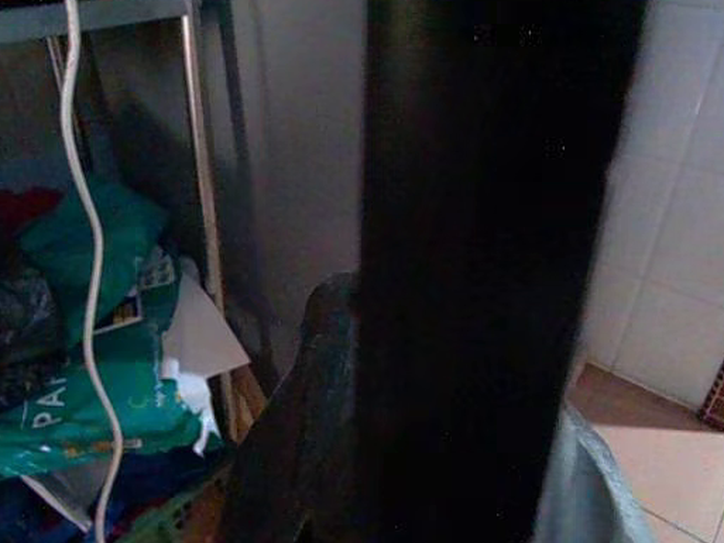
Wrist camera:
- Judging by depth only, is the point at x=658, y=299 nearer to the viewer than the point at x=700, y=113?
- No
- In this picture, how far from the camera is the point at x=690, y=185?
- 37.3in
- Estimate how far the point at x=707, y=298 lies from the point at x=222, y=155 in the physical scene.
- 33.8in
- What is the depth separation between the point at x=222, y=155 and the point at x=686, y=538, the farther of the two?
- 8.1in
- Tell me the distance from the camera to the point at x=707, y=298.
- 39.6in
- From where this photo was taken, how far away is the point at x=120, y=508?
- 27.2in
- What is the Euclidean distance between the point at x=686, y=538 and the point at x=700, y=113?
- 26.6in
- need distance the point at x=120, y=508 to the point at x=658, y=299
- 38.0in
